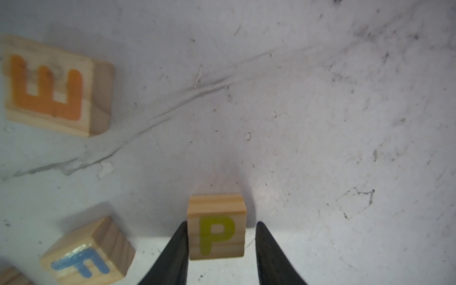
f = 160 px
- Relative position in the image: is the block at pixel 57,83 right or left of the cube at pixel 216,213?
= left
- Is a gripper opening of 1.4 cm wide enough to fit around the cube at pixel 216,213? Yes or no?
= No.
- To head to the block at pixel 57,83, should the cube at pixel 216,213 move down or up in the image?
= up
